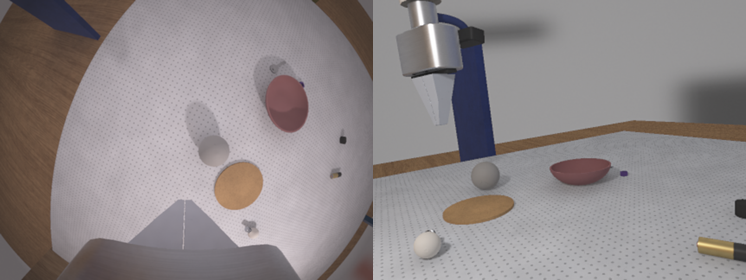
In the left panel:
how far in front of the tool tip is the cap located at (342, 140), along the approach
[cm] 11.5 cm.
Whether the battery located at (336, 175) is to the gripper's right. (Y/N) Y.
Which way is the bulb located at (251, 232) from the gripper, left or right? Right.
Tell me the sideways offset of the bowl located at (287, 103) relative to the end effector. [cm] Right: 19.5 cm.
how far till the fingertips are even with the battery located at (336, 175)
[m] 0.115 m.
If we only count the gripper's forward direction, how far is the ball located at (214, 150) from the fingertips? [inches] 2.8 in.
